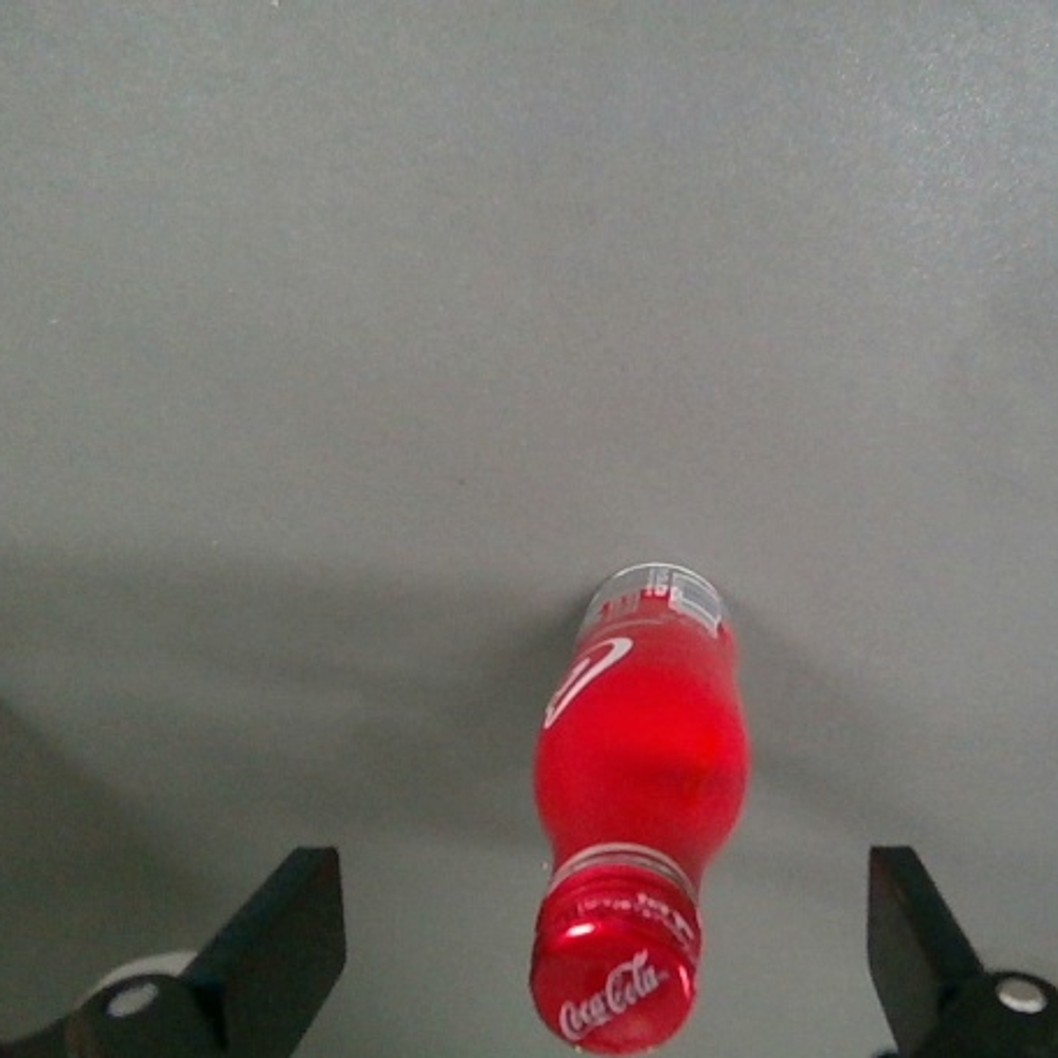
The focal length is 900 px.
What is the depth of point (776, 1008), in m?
0.350
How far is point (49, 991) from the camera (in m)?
0.356
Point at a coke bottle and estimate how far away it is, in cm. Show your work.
Location: (643, 748)
Edges: (538, 807), (737, 811)
Apparent span = √((737 - 538)² + (811 - 807)²) = 199 px
Real span ≈ 4.2 cm
Depth = focal length × real span / apparent span = 900 × 4.2 / 199 = 19.0 cm
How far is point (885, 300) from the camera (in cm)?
29.3
